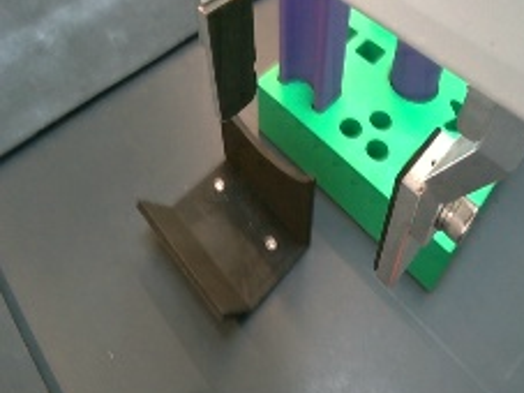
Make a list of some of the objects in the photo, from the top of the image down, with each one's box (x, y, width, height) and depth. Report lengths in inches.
- green block with holes: [259, 12, 207, 277], 13.3 in
- purple plastic peg: [390, 42, 51, 60], 13.8 in
- black metal bracket: [139, 118, 175, 199], 13.6 in

